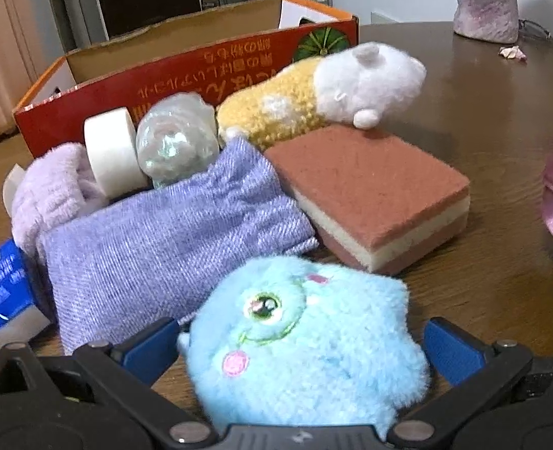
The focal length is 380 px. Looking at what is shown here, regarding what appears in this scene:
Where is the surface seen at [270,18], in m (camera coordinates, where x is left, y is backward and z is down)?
(0.012, -0.496, -0.298)

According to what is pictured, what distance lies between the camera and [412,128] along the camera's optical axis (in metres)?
0.29

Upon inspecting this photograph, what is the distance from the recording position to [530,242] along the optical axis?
7.17 inches

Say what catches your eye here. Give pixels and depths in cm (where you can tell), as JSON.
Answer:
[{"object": "clear crinkled ball", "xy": [178, 146]}, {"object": "brown table", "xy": [510, 320], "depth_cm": 15.0}, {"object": "purple cloth pouch", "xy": [173, 238], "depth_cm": 17.1}, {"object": "yellow-and-white plush", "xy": [321, 95], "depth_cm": 22.7}, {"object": "open red cardboard box", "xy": [183, 75], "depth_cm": 30.4}, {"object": "brown sponge", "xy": [372, 192], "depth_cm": 17.6}]

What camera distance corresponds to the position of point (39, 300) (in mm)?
178

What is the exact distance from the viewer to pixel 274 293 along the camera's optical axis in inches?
5.33

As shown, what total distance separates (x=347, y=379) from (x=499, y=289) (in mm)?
102

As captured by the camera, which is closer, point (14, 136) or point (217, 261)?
point (217, 261)

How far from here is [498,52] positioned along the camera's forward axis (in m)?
0.43

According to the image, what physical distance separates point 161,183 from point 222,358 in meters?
0.15

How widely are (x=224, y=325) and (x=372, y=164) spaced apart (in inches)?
4.53

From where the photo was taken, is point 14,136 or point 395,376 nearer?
point 395,376

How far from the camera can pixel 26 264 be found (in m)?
0.19

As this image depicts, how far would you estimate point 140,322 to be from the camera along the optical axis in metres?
0.16

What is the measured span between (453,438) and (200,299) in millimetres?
127

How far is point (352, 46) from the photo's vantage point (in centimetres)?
33.2

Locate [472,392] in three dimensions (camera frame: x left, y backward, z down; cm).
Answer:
(-4.1, -6.8, 3.6)
